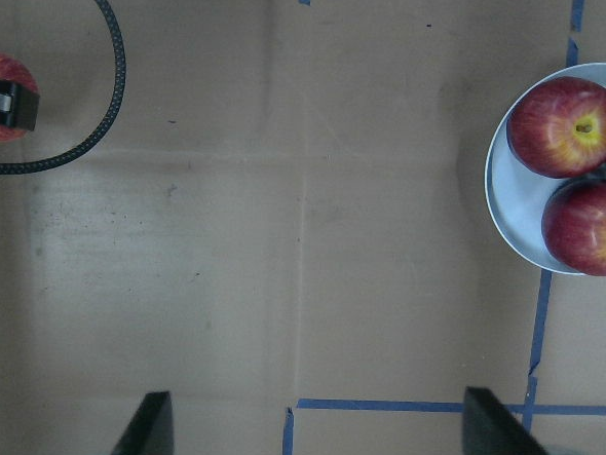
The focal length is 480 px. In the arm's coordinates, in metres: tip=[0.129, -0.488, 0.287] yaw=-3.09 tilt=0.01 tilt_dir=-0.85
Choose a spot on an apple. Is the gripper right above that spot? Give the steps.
Apple: pixel (557, 123)
Where the gripper would land: (295, 259)
Offset right in the picture ≈ 0.197 m
Offset up in the picture ≈ 0.110 m
Picture right, in the arm's axes = (cos(yaw), sin(yaw)) = (cos(-3.09), sin(-3.09)) = (-0.999, -0.052)
Picture up, in the arm's axes = (-sin(yaw), cos(yaw)) = (0.052, -0.999)
Move = offset right * picture right + offset up * picture up = 0.197 * (-0.999, -0.052) + 0.110 * (0.052, -0.999) = (-0.191, -0.120) m
Goal = tip + move = (0.129, -0.488) + (-0.191, -0.120) = (-0.062, -0.608) m
Distance to move = sqrt((-0.191)^2 + (-0.120)^2) = 0.226 m
Lined up (within 0.02 m)? 0.226 >= 0.02, so no
